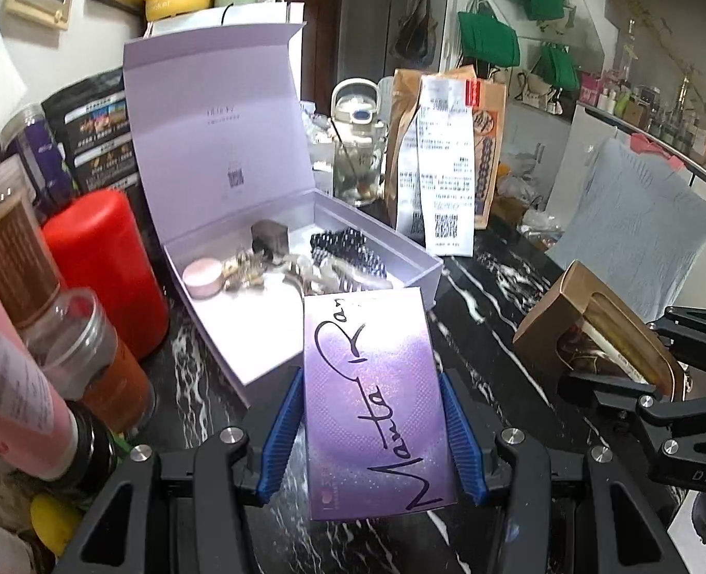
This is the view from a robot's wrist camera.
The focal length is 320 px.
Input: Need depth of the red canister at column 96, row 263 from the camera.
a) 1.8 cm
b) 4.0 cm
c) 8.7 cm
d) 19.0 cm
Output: d)
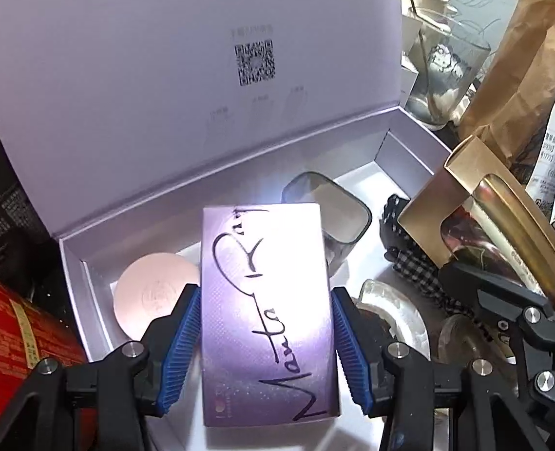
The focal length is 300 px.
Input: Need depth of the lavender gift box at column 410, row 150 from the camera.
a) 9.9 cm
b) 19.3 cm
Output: b)
